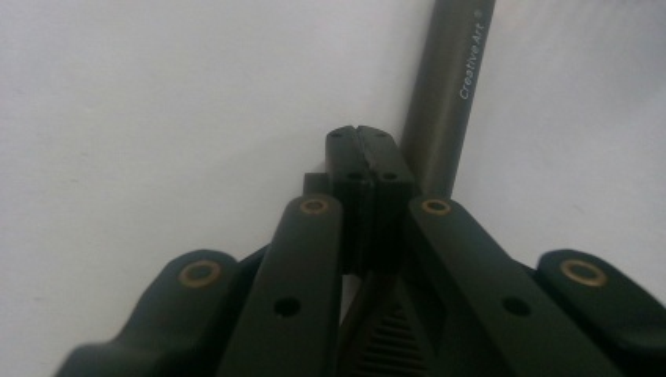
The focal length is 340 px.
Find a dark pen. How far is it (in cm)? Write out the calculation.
Location: (446, 101)
Edges: (416, 87), (472, 100)
Size in pixels = √((472 − 416)² + (100 − 87)²) = 57 px
True size ≈ 1.7 cm
Depth = focal length × true size ÷ size in pixels = 340 × 1.7 ÷ 57 = 10.1 cm
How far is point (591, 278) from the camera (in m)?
0.06
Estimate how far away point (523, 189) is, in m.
0.12
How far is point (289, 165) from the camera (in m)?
0.11
